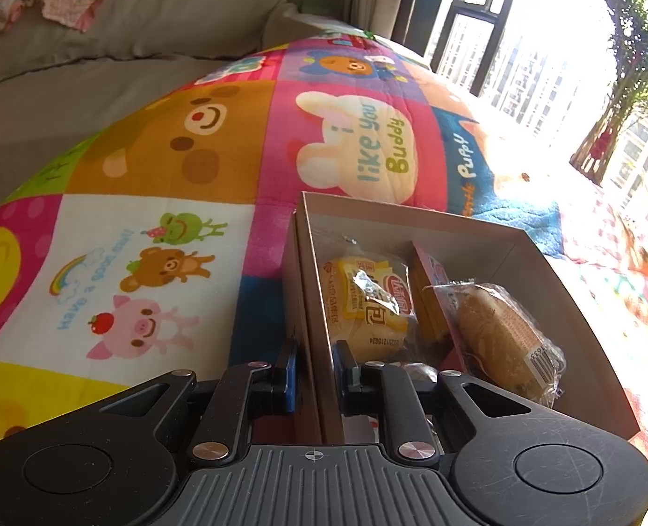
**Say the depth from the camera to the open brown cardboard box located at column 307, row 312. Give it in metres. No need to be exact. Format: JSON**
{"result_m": 0.15}

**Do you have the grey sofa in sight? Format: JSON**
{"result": true}

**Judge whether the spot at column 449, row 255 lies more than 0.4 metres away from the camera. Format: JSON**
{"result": false}

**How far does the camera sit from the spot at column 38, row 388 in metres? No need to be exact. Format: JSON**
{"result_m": 0.14}

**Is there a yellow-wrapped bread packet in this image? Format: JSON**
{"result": true}

